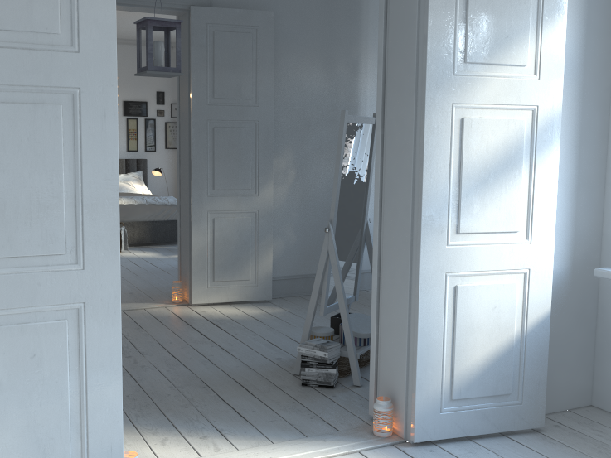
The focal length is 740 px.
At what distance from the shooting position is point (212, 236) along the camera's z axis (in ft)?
19.3

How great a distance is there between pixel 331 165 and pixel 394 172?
10.3 ft

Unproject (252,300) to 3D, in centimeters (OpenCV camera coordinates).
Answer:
(-44, 59, 603)

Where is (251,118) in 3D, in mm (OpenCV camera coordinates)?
(-430, -885, 5852)

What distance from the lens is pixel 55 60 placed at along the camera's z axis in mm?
2353

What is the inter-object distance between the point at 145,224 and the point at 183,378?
5.32 meters

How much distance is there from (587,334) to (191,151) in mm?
3259

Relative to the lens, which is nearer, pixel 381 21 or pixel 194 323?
pixel 381 21

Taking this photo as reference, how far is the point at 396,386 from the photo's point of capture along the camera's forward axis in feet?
10.9

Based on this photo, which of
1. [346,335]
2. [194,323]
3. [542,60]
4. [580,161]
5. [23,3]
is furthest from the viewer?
[194,323]

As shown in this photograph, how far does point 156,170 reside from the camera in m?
10.7

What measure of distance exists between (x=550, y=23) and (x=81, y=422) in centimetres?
249

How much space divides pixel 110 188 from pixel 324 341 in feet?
6.18

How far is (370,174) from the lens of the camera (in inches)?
172

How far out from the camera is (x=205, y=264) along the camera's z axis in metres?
5.87

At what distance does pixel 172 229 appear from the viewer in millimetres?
9323

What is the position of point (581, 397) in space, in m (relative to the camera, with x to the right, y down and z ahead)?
(1.40, 0.85, 3.76)

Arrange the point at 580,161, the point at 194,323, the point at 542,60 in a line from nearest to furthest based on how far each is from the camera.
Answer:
the point at 542,60
the point at 580,161
the point at 194,323

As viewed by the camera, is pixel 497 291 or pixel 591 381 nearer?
pixel 497 291

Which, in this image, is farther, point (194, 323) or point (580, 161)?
point (194, 323)

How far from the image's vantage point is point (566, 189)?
3.55 metres

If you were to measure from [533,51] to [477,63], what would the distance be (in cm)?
28

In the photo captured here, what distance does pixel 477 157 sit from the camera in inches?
124
